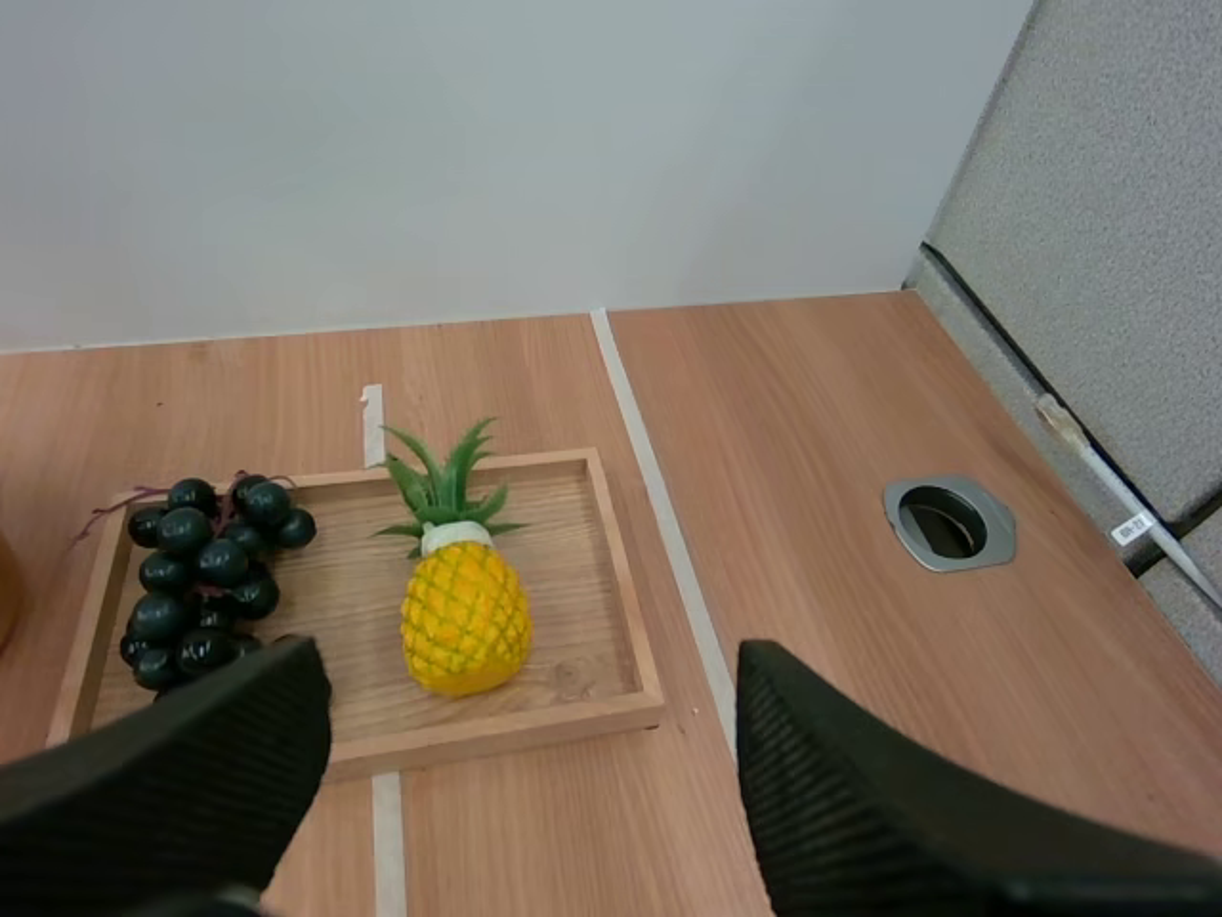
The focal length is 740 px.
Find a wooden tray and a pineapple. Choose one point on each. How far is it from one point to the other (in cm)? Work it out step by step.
Wooden tray: at (587, 679), depth ≈ 36.3 cm
Pineapple: at (464, 629), depth ≈ 31.4 cm
Difference across the image ≈ 6.1 cm
Depth difference = 36.3 - 31.4 = 4.9 cm
Straight-line distance = sqrt(difference across the image^2 + depth difference^2) = sqrt(6.1^2 + 4.9^2) = 7.8 cm
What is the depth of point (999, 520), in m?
0.45
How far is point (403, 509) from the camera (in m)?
0.42
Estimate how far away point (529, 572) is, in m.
0.40
